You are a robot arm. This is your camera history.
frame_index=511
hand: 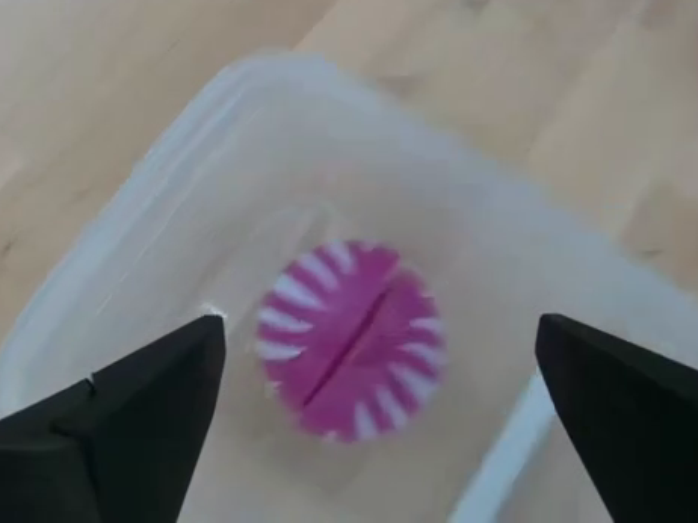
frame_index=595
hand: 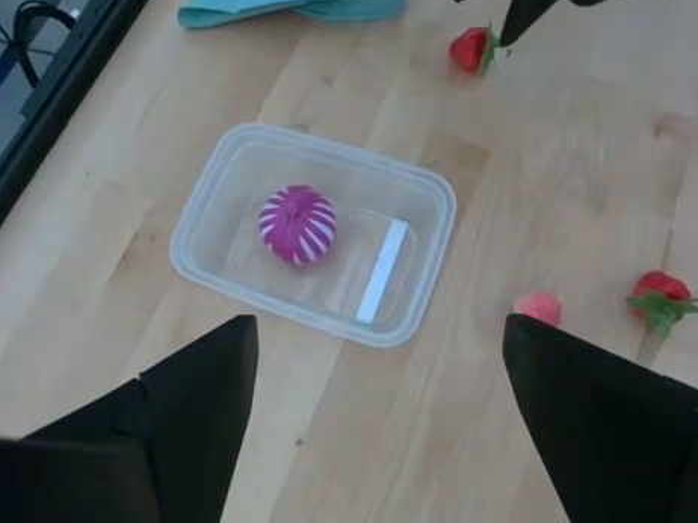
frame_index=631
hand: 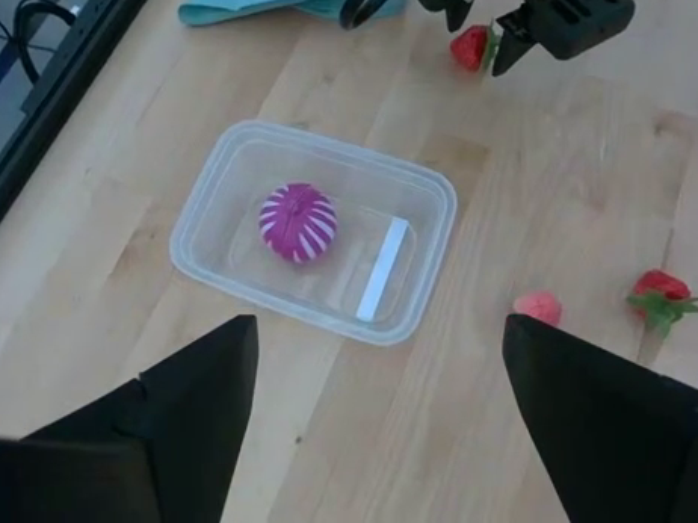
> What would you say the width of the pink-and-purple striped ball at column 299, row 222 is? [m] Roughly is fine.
0.05
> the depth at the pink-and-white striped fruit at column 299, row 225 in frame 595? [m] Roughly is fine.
0.33
